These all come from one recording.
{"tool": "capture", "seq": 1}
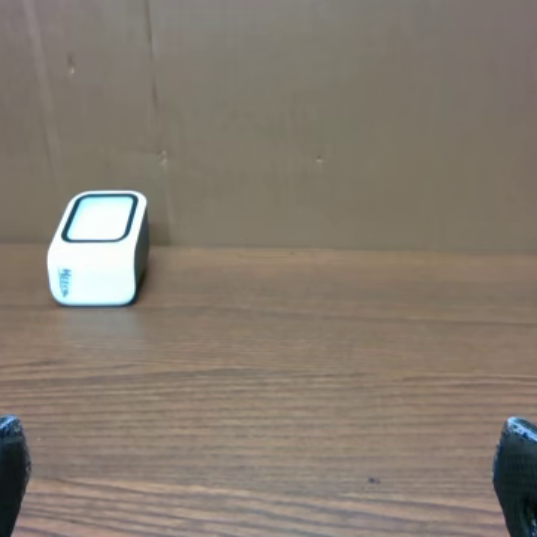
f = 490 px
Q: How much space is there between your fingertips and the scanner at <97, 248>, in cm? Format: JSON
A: {"answer_cm": 42.9}
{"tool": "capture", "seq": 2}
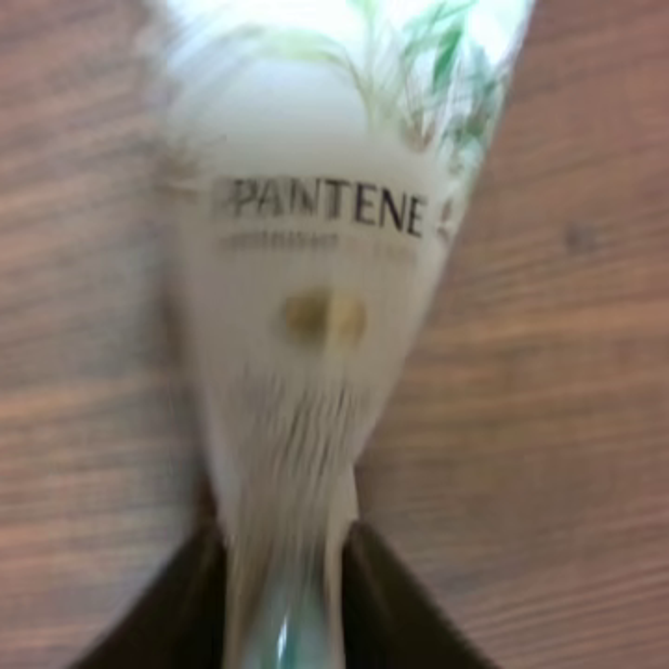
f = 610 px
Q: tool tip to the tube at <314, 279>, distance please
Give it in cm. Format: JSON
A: {"answer_cm": 5.4}
